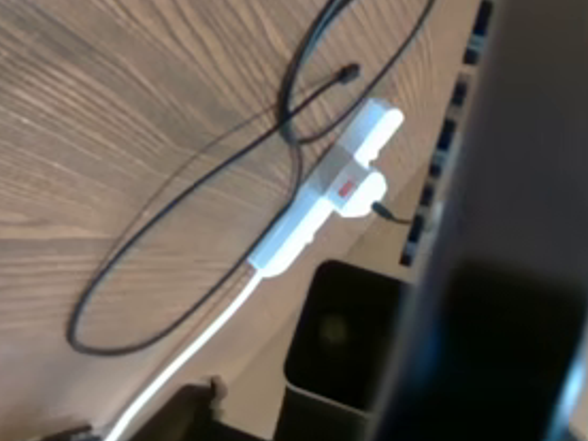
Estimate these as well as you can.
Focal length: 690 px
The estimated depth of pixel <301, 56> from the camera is 462mm.
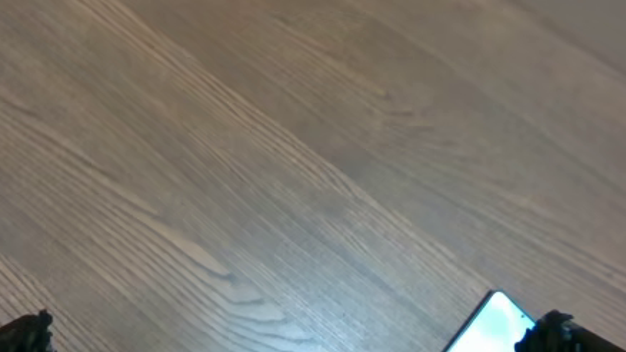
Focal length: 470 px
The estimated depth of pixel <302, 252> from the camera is 478mm.
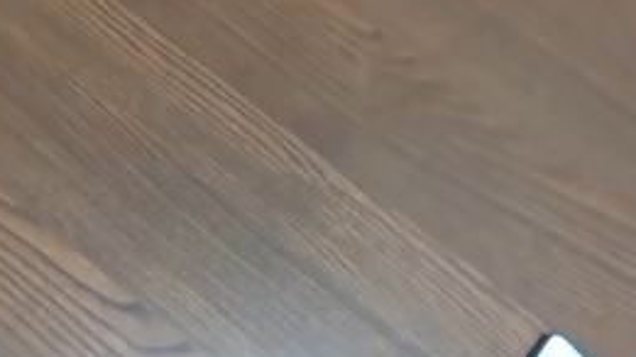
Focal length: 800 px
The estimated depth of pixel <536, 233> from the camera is 594mm.
